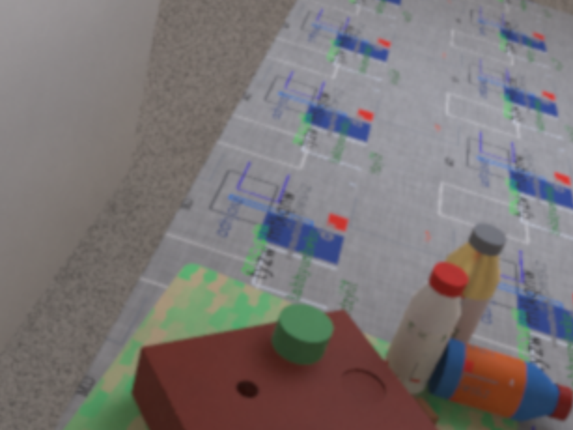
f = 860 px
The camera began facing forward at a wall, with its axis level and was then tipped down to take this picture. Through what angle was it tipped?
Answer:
approximately 33 deg
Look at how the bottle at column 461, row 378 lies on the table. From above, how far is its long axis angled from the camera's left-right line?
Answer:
approximately 9 deg
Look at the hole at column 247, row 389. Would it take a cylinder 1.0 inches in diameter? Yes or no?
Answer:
no
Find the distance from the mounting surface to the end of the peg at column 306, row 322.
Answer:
approximately 1.0 inches
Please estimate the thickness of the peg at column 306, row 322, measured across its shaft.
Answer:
approximately 1.7 inches
